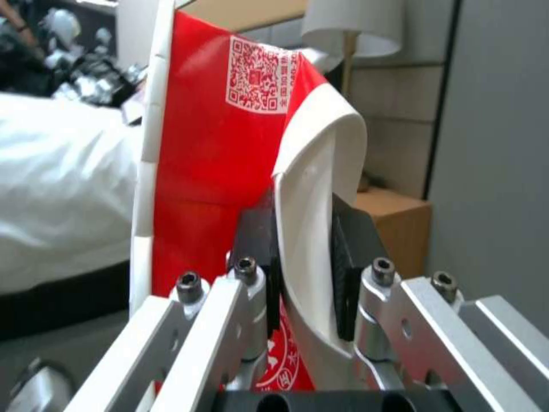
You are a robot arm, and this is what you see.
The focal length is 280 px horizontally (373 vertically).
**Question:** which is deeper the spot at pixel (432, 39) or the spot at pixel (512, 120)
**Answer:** the spot at pixel (432, 39)

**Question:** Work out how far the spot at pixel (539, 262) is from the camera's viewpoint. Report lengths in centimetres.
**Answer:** roughly 67.7cm

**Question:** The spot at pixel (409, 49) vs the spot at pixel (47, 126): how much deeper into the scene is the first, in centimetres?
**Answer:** roughly 32.1cm

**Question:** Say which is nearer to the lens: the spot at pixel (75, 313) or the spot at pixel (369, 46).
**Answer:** the spot at pixel (75, 313)

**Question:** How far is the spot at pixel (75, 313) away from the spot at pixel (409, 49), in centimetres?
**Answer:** roughly 103.2cm

